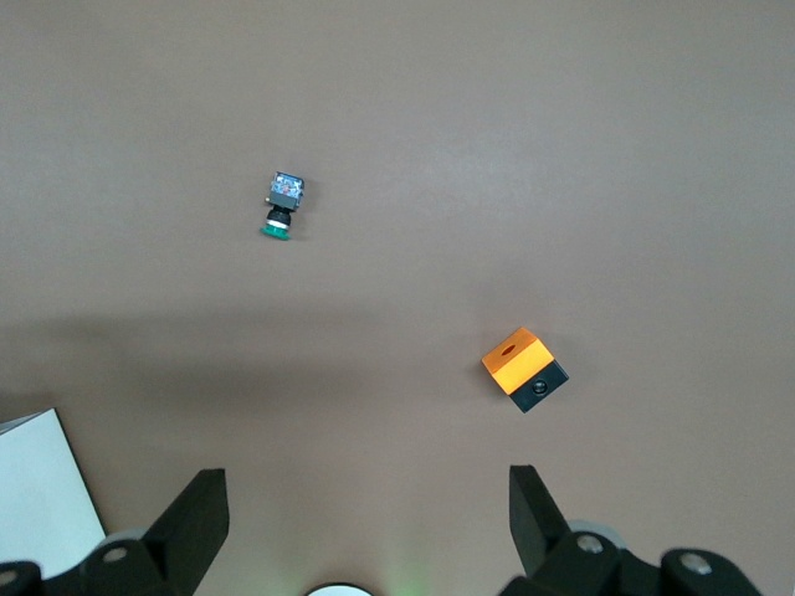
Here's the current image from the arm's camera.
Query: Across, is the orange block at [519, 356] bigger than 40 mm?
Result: Yes
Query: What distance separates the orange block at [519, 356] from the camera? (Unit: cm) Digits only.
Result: 57.6
